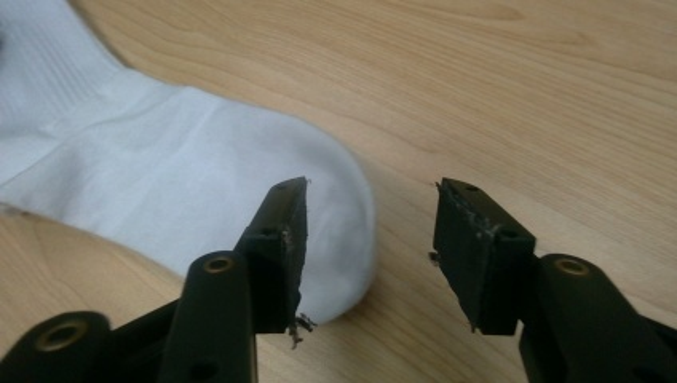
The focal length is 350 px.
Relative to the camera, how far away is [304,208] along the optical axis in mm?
98

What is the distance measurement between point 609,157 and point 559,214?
37mm

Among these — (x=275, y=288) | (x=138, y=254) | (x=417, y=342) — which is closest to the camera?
(x=275, y=288)

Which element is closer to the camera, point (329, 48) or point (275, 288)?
point (275, 288)

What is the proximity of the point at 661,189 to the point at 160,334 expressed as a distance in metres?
0.192

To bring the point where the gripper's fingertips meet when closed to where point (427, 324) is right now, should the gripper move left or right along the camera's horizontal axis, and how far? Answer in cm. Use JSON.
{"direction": "right", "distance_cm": 2.6}

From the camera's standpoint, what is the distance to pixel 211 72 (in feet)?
0.624

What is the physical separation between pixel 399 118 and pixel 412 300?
3.36 inches

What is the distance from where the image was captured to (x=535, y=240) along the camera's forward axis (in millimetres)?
70

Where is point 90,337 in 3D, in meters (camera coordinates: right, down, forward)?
(-0.039, 0.023, 0.054)

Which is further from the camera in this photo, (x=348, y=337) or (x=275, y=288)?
(x=348, y=337)

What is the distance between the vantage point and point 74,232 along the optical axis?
6.47 inches

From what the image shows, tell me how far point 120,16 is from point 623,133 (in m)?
0.282

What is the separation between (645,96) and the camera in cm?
16.3

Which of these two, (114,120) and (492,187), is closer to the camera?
(492,187)

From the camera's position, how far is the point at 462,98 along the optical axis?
171mm

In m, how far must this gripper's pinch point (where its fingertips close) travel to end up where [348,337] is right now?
0.058

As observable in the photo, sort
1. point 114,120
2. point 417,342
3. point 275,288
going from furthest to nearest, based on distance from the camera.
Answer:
point 114,120, point 417,342, point 275,288

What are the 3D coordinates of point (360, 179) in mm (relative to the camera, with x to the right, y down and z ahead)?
(10, -5, 156)

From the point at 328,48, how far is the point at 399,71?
4.2cm

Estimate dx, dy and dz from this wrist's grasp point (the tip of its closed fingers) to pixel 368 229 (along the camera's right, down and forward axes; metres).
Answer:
(0.004, 0.010, 0.036)

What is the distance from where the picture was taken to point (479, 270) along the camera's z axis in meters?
0.075

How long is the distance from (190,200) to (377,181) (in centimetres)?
8.7

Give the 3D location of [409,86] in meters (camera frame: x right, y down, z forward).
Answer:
(0.036, -0.053, 0.176)

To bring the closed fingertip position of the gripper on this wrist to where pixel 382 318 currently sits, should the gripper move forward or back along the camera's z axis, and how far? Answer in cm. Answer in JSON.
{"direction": "forward", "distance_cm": 2.7}

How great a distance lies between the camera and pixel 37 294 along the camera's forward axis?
0.155 metres

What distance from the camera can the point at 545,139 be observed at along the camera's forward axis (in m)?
0.160
